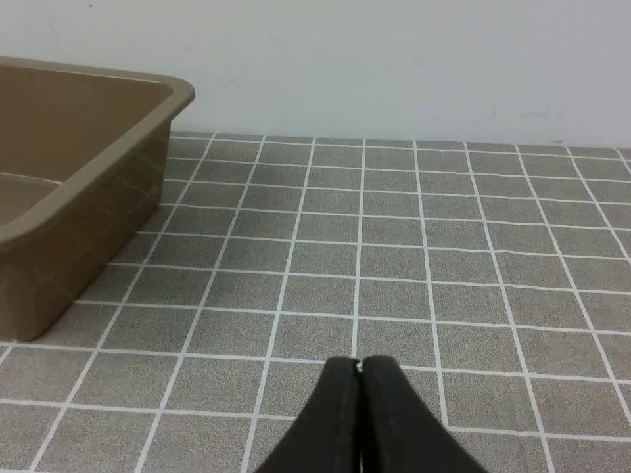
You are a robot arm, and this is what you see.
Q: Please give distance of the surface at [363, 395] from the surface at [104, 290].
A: Somewhere around 32.3cm.
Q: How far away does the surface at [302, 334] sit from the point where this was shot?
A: Roughly 34.8cm.
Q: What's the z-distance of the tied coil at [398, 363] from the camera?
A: I don't see a tied coil.
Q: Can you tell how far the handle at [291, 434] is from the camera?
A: I can't spot any handle.
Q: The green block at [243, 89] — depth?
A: I can't spot any green block.
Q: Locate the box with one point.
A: [106, 198]
